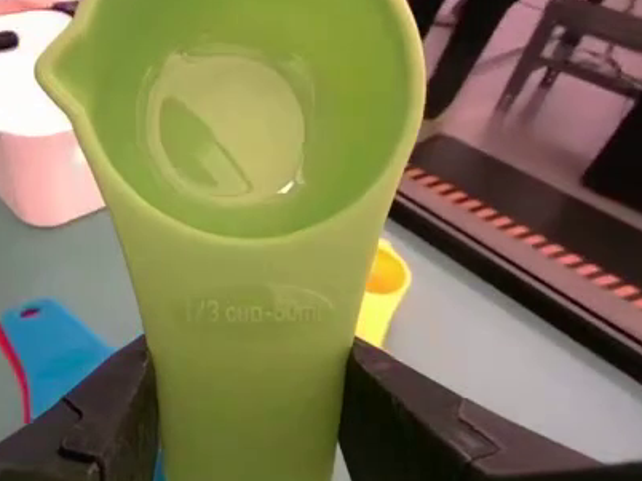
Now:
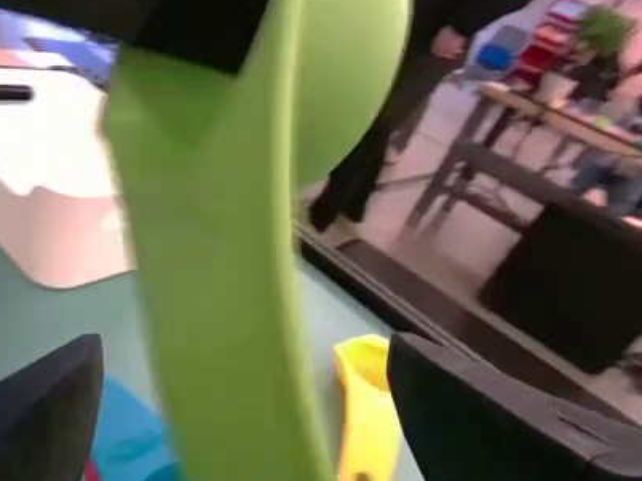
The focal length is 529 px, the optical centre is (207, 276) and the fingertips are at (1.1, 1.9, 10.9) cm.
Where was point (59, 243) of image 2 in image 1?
[37, 184]
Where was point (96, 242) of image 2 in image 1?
[70, 177]
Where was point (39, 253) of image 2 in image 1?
[22, 196]
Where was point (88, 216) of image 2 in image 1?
[54, 154]
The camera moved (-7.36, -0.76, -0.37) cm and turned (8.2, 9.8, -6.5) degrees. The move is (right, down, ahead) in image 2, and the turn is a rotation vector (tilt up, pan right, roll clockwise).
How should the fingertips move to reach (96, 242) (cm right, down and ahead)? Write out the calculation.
In image 1: (70, 177)
Lens distortion: small
Without the rotation = (70, 177) rotated by (-8.2, -9.8, 6.5) degrees = (-20, 230)
Shift in x = -20 − 96 = -116 px
Pixels from centre = -20 − 207 = -227 px
Depth = (focal length × move right − pixels from centre × move ahead) ÷ shift = (529 × (-7.36) − (-227) × (-0.37)) ÷ (-116) = (-3893.44 − 83.99) ÷ (-116) = -3977.43 ÷ (-116) = 34.3 cm
Right of the camera = (x − centre x) × depth ÷ focal length = (96 − 207) × 34.3 ÷ 529 = -7.2 cm
Down from the camera = (y − centre y) × depth ÷ focal length = (242 − 276) × 34.3 ÷ 529 = -2.2 cm
Offset = (right, down, depth) − fingertips = (-7.2, -2.2, 34.3) − (1.1, 1.9, 10.9) = (-8.3, -4.1, 23.4) cm
Is that point where the fingertips would close? no
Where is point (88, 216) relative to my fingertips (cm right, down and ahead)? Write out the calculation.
In image 1: (54, 154)
Lens distortion: small
Without the rotation = (54, 154) rotated by (-8.2, -9.8, 6.5) degrees = (-33, 204)
Shift in x = -33 − 88 = -121 px
Pixels from centre = -33 − 207 = -240 px
Depth = (focal length × move right − pixels from centre × move ahead) ÷ shift = (529 × (-7.36) − (-240) × (-0.37)) ÷ (-121) = (-3893.44 − 88.8) ÷ (-121) = -3982.24 ÷ (-121) = 32.9 cm
Right of the camera = (x − centre x) × depth ÷ focal length = (88 − 207) × 32.9 ÷ 529 = -7.4 cm
Down from the camera = (y − centre y) × depth ÷ focal length = (216 − 276) × 32.9 ÷ 529 = -3.7 cm
Offset = (right, down, depth) − fingertips = (-7.4, -3.7, 32.9) − (1.1, 1.9, 10.9) = (-8.5, -5.6, 22.0) cm
Is that point where the fingertips would close? no
